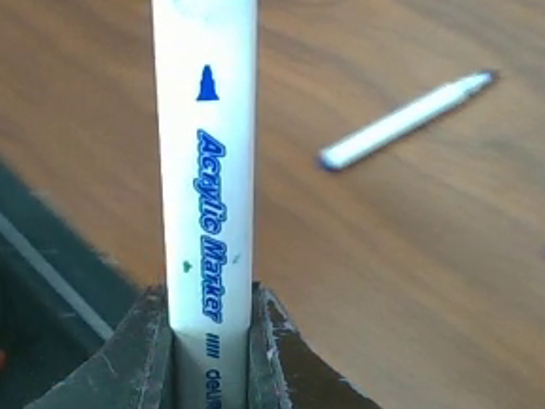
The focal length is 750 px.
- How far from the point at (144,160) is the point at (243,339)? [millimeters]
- Approximately 303 millimeters.
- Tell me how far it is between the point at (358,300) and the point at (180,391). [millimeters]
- Approximately 233 millimeters.
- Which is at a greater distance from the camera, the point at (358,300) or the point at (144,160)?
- The point at (144,160).
